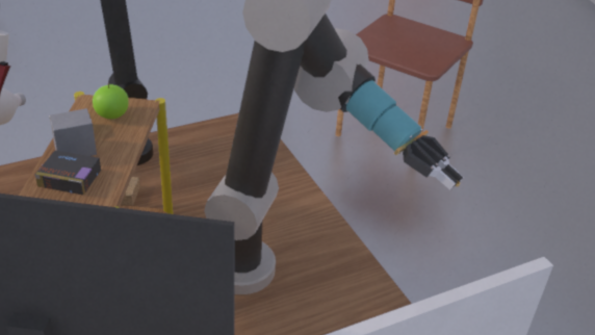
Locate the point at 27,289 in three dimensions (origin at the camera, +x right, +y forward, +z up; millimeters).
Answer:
(-380, 983, -172)

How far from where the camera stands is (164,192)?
61.68 inches

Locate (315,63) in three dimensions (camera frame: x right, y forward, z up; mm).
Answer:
(30, 1180, 173)

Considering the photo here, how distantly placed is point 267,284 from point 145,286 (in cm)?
53.5

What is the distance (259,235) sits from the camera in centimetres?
140.6

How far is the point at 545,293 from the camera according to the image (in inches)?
100.05

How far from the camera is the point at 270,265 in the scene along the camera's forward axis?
1461mm

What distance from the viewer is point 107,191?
1.195m

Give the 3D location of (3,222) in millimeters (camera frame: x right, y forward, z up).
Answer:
(-382, 907, -71)

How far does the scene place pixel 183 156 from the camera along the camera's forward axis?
1798 mm

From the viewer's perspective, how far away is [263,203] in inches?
52.72

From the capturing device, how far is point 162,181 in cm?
154.8

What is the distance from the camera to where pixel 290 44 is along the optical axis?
3.514 ft
